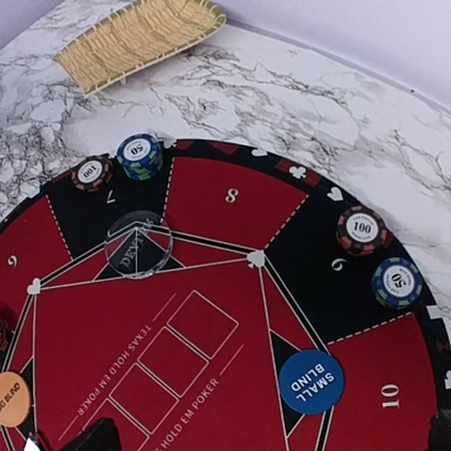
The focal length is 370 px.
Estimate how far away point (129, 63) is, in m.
0.385
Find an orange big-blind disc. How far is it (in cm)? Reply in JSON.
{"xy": [9, 396], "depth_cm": 24.4}
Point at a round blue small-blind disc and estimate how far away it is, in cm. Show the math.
Pixel: (310, 382)
Opposite edges: (311, 349), (311, 415)
Apparent size = 415 - 349 = 66 px
Real size: about 4.9 cm
Distance = focal length * real size / apparent size = 370 * 4.9 / 66 = 27.5 cm
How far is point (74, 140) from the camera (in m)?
0.358
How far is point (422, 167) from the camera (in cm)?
34.7
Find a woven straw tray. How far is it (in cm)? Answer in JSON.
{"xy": [141, 38], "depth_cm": 42.3}
